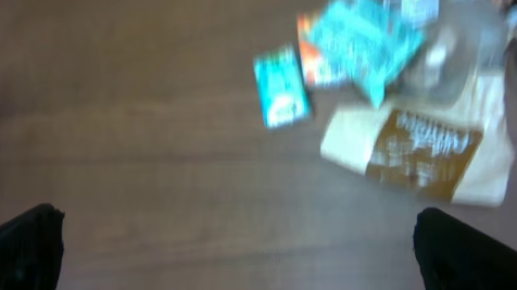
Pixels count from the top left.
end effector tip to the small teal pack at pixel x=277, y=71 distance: 297mm.
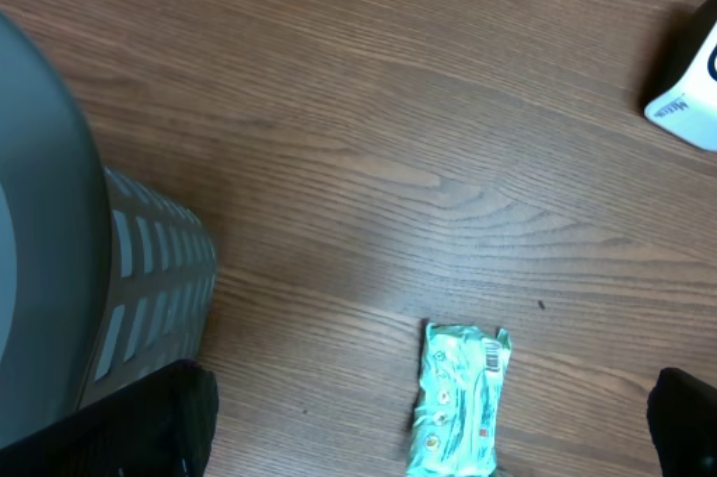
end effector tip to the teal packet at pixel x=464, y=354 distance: 286mm.
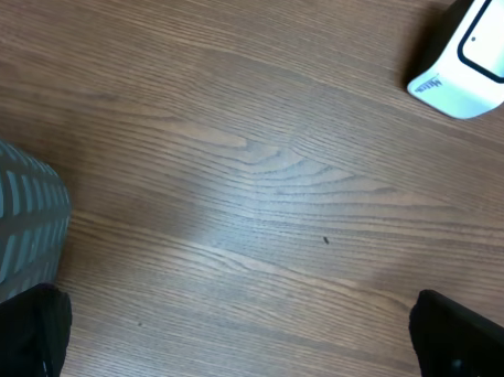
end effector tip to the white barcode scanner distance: 417mm.
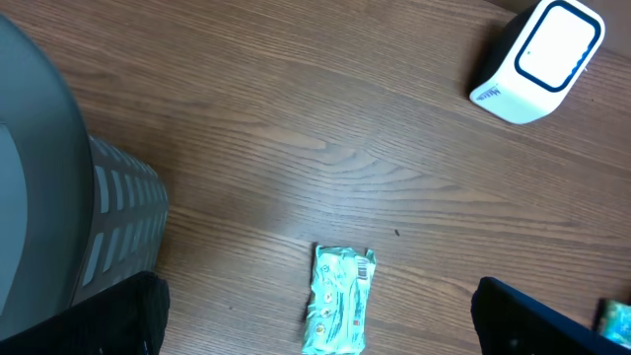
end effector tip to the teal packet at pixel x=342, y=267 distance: 286mm.
